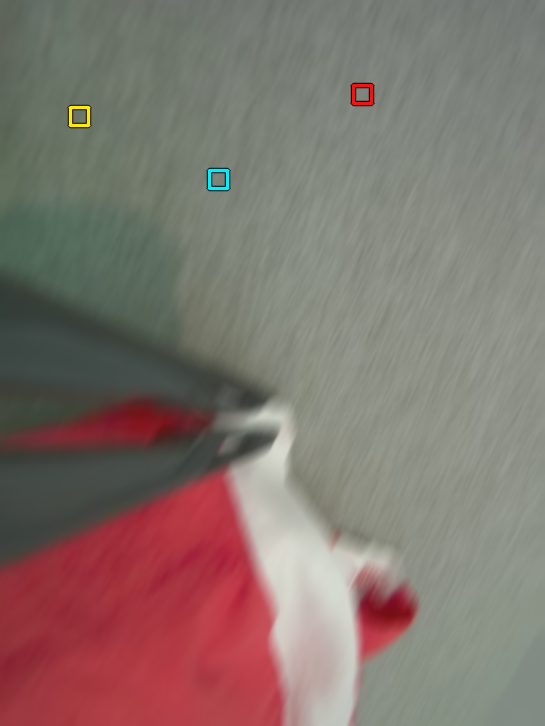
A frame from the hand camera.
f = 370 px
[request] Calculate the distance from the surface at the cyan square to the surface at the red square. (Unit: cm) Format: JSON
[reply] {"value_cm": 4.4}
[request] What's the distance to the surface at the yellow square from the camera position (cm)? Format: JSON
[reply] {"value_cm": 8.8}
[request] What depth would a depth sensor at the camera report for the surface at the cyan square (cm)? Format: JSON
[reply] {"value_cm": 9.6}
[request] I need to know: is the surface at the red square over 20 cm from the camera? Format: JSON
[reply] {"value": false}
